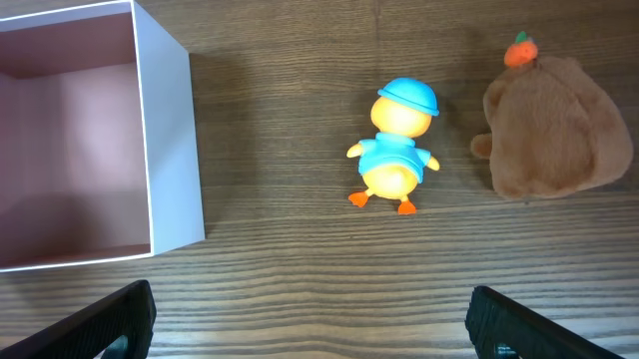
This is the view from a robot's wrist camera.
> After the wrist spins the camera half a turn around its viewing axis, where would the brown plush be relative to the blue cap at (404, 90): right or left?
left
> If this image were projected onto a thin screen and watched from in front of the screen, would the brown plush appear to the left or right of the blue cap at (404, 90)?
right
> Which of the brown plush or the blue cap at (404, 90) would a wiper moving upward from the image's bottom border reach sooner?
the brown plush
> Pulling a blind down over this picture from the top, which disappears first: the brown plush or the blue cap at (404, 90)?
the blue cap
